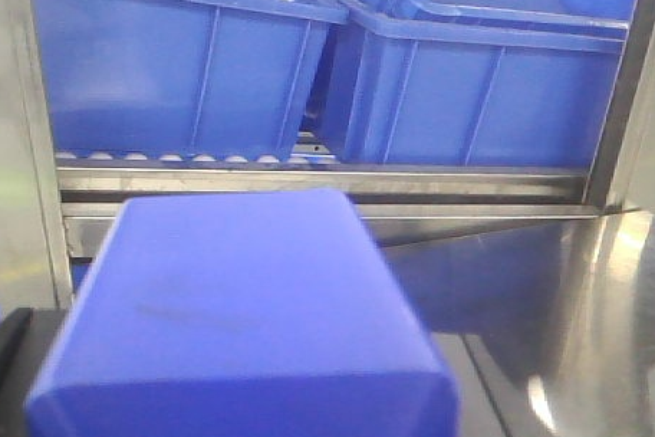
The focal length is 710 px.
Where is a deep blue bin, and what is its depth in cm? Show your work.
Pixel: (240, 406)
Opposite edges: (32, 393), (456, 393)
Apparent size = 456 - 32 = 424 px
Real size ~ 4.1 cm
Depth = focal length * real size / apparent size = 710 * 4.1 / 424 = 6.9 cm
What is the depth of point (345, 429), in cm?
6.8
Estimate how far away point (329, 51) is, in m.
0.765
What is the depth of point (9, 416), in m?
0.090
